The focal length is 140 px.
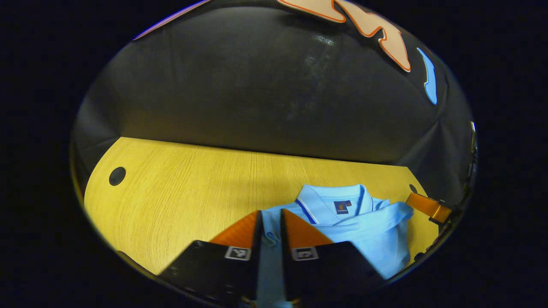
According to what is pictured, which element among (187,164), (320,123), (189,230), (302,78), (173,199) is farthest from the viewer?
(320,123)

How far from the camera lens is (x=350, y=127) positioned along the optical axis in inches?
8.90

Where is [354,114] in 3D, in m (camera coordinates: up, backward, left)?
(0.085, -0.204, -0.143)

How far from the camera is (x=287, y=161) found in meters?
0.25

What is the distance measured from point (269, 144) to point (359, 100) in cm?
18.6

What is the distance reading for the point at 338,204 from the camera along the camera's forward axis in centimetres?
19.8

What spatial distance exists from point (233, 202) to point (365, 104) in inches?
10.90

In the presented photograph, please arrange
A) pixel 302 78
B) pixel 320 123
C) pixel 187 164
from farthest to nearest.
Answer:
1. pixel 320 123
2. pixel 187 164
3. pixel 302 78

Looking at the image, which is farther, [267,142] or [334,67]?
[267,142]

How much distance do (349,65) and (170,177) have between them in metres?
0.33

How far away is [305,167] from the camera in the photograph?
0.826 feet

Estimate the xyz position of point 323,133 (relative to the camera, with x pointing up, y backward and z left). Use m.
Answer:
(0.046, -0.234, -0.088)

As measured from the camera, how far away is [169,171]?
170mm

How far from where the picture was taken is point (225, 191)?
17.2 centimetres

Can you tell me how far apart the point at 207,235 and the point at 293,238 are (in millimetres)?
99

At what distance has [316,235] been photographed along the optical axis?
87 millimetres

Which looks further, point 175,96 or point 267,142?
point 267,142

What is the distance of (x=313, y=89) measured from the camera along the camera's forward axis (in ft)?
0.56

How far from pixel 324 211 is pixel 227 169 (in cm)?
16.4

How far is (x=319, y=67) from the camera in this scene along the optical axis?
145 mm

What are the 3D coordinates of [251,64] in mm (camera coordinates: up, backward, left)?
(133, -137, 29)

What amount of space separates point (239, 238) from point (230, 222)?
2.44 inches

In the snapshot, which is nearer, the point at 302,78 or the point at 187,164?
the point at 302,78
